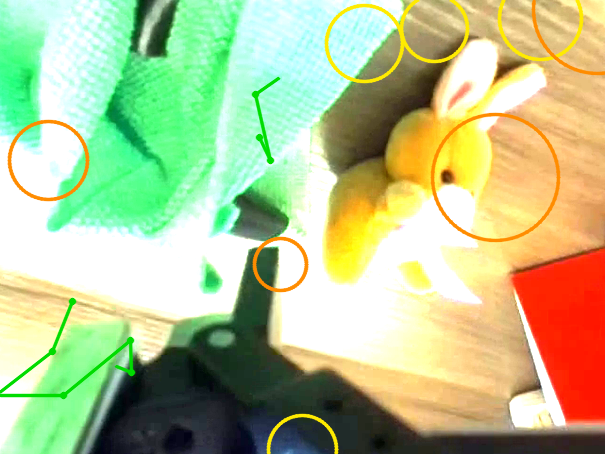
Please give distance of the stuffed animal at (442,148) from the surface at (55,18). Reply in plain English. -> A straight line from the stuffed animal at (442,148) to the surface at (55,18) would be 0.114 m long.
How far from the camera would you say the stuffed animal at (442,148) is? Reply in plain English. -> Along the camera's viewing axis, the stuffed animal at (442,148) is 0.211 m out.
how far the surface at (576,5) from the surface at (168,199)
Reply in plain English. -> Straight-line distance, the surface at (576,5) to the surface at (168,199): 0.133 m.
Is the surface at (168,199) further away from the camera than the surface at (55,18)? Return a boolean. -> True
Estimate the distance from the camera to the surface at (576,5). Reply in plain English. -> The surface at (576,5) has a depth from the camera of 0.200 m.
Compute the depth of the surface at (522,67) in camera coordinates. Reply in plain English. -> Looking through the camera, the surface at (522,67) is about 0.211 m away.
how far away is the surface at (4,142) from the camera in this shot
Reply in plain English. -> In camera coordinates, the surface at (4,142) has a depth of 0.185 m.
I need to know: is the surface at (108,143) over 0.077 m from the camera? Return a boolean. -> True
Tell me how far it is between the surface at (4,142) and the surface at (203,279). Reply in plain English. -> The distance of the surface at (4,142) from the surface at (203,279) is about 0.068 m.
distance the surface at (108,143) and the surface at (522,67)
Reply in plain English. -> The direct distance between the surface at (108,143) and the surface at (522,67) works out to 0.126 m.
